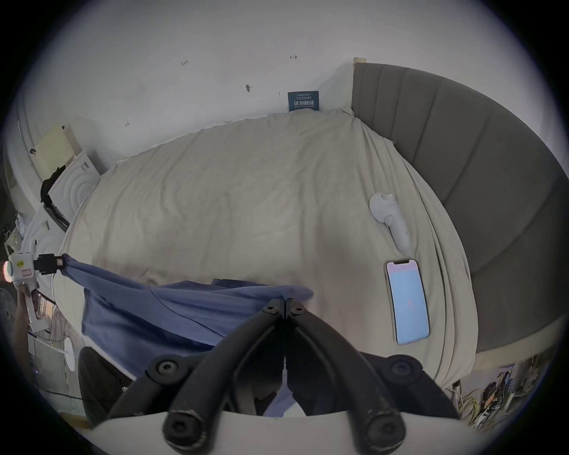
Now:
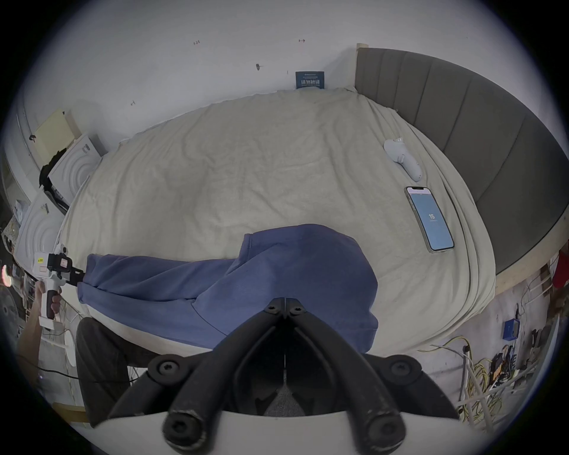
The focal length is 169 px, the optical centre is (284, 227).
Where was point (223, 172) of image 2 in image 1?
[190, 236]
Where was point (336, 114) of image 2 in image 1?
[322, 152]
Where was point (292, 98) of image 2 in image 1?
[280, 126]
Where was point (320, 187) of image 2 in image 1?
[281, 268]
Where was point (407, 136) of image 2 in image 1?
[401, 183]
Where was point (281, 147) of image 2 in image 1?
[250, 207]
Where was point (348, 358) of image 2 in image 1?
on the gripper
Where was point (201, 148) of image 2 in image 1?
[177, 197]
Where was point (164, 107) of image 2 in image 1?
[157, 129]
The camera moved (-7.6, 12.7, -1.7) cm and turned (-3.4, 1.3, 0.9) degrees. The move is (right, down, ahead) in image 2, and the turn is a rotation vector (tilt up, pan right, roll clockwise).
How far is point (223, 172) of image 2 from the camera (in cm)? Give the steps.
Match in image 1: (190, 236)
Lens distortion: too large to triangulate
Depth by eye: about 35.0 cm
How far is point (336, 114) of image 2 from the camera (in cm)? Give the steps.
Match in image 1: (322, 152)
Lens distortion: too large to triangulate
Depth by eye: about 46.3 cm
